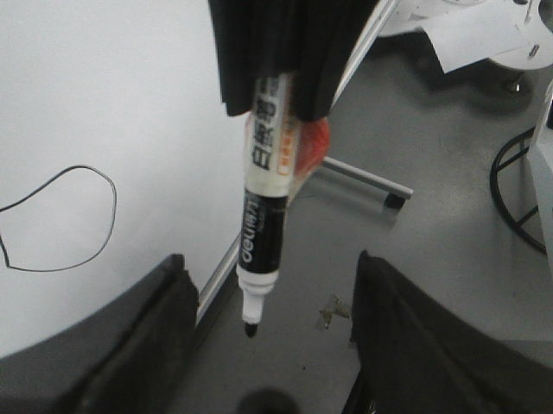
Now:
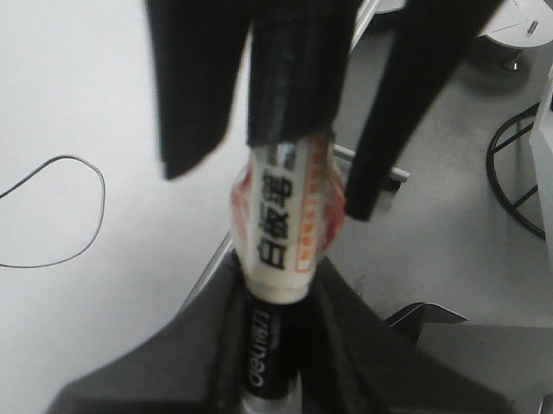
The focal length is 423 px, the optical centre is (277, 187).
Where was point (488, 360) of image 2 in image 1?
hidden
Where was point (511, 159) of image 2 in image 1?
[515, 177]
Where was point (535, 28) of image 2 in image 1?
[536, 52]
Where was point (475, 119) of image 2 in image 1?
[478, 137]
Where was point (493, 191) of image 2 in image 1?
[497, 208]
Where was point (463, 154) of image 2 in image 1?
[467, 172]
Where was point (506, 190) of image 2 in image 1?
[510, 207]
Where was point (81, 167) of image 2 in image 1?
[94, 177]
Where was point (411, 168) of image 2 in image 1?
[415, 185]
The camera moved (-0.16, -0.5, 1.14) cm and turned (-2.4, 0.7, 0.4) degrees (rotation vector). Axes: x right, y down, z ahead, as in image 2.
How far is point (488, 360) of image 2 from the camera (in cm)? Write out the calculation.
Match in image 1: hidden, so can't triangulate
Estimated depth ≈ 60.4 cm
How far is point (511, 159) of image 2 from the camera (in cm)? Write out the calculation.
Match in image 1: (515, 177)
Lens distortion: small
Corrected for the turn = (515, 177) rotated by (2.4, -0.7, -0.4) degrees = (509, 158)
Shift in x = 509 - 511 = -2 px, too small to triangulate
Estimated depth ≈ 136.1 cm
